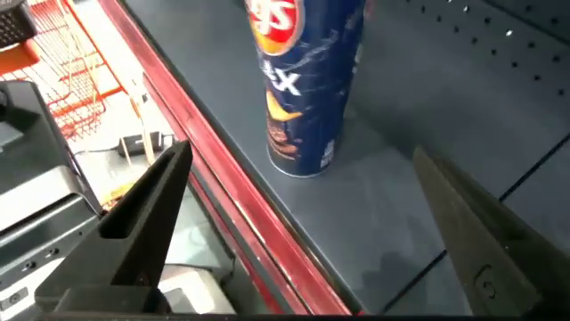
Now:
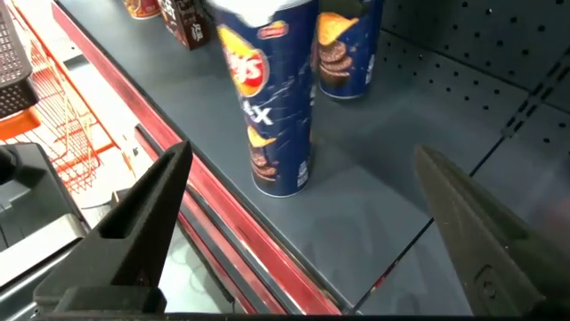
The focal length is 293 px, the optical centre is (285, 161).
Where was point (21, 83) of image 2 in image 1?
[15, 11]
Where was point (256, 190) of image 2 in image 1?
[271, 165]
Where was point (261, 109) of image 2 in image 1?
[287, 74]
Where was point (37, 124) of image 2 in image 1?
[37, 60]
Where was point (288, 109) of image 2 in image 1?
[322, 77]
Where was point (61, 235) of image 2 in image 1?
[55, 188]
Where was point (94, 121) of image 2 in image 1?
[101, 62]
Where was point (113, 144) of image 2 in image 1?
[121, 88]
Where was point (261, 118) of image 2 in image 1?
[285, 85]
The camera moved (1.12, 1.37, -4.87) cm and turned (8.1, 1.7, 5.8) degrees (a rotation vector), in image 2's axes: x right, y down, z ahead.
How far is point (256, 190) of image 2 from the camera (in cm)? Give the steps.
In image 1: (271, 165)
Lens distortion: small
With the camera's turn undone = (271, 165) rotated by (-8.1, -1.7, -5.8) degrees = (265, 209)
Disparity in y = 209 - 190 = 19 px
Pixels from centre = 209 - 161 = 48 px
Depth = (focal length · move down - pixels from centre · move ahead) / disparity = (293 · 1.37 - 48 · (-4.87)) / 19 = (401.41 - (-233.76)) / 19 = 635.17 / 19 = 33.4 cm
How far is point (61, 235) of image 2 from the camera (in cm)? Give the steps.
In image 1: (55, 188)
Lens distortion: small
With the camera's turn undone = (55, 188) rotated by (-8.1, -1.7, -5.8) degrees = (40, 257)
Disparity in y = 257 - 235 = 22 px
Pixels from centre = 257 - 161 = 96 px
Depth = (focal length · move down - pixels from centre · move ahead) / disparity = (293 · 1.37 - 96 · (-4.87)) / 22 = (401.41 - (-467.52)) / 22 = 868.93 / 22 = 39.5 cm
